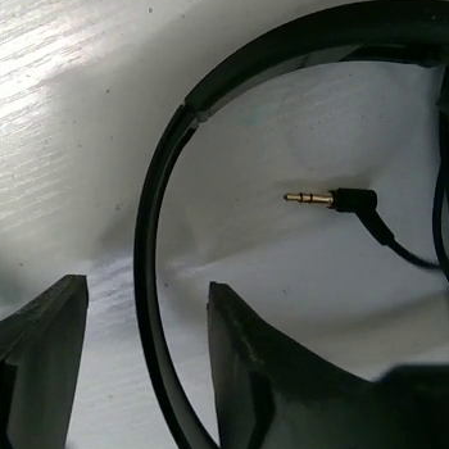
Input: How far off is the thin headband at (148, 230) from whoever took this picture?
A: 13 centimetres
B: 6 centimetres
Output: A
